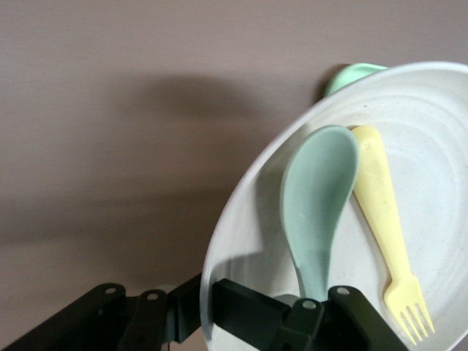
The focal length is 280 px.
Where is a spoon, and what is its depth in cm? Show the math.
Position in the image: (319, 178)
Endpoints: (296, 272), (332, 126)
Size in the image = √((332 − 296)² + (272 − 126)²) = 150 px
Real size ≈ 6.8 cm
Distance = focal length × real size / size in the image = 280 × 6.8 / 150 = 12.7 cm
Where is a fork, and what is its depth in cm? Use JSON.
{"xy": [404, 297], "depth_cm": 18.0}
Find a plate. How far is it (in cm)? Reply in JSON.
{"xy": [414, 102], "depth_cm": 13.7}
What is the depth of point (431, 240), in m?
0.18
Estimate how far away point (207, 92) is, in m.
0.23
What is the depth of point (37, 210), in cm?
20.4
